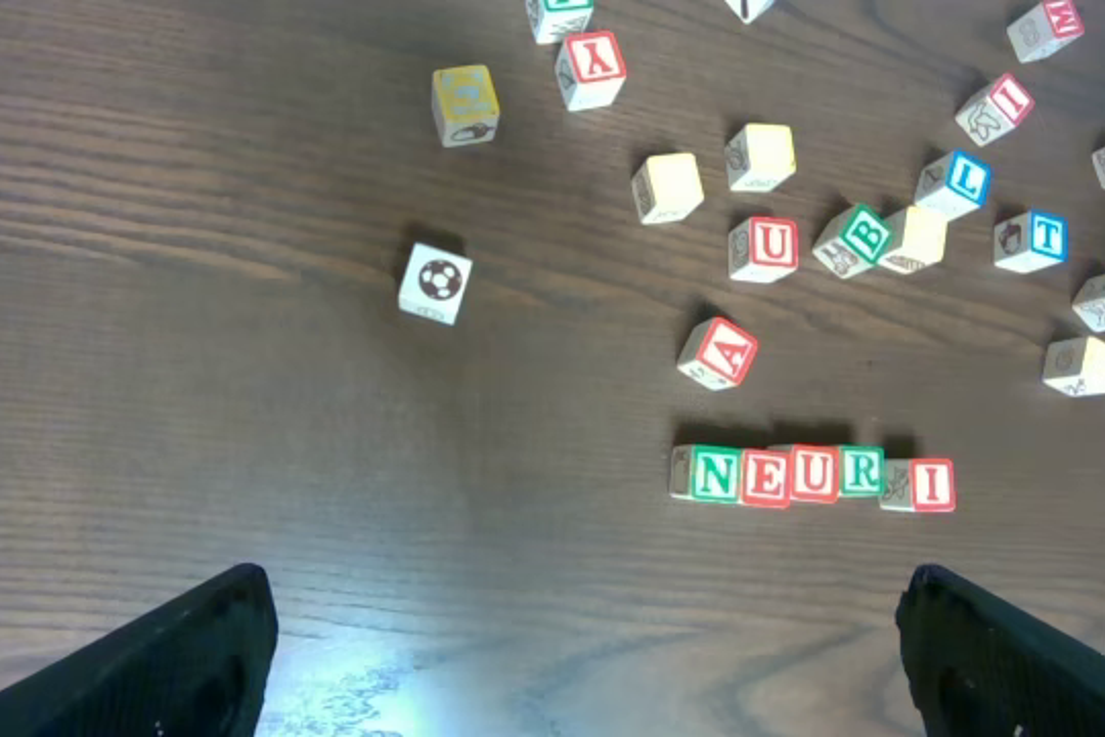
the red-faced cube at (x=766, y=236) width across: 3.9 centimeters.
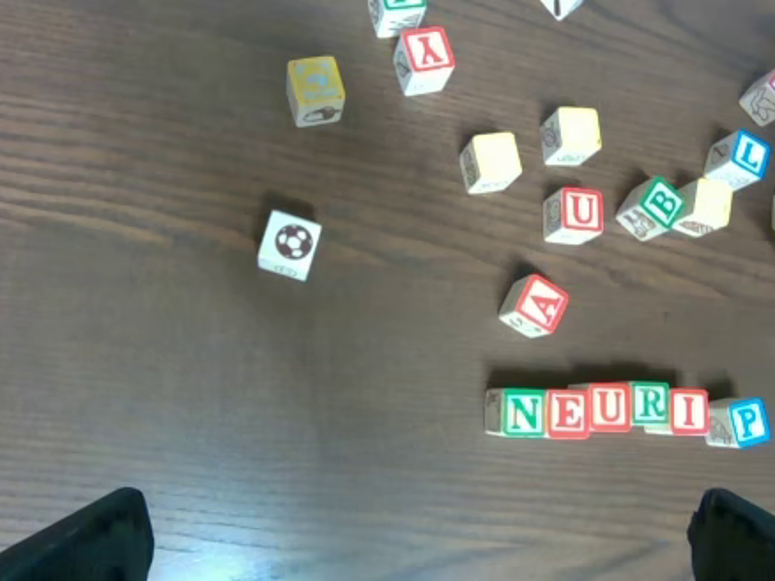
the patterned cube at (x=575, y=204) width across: 3.9 centimeters.
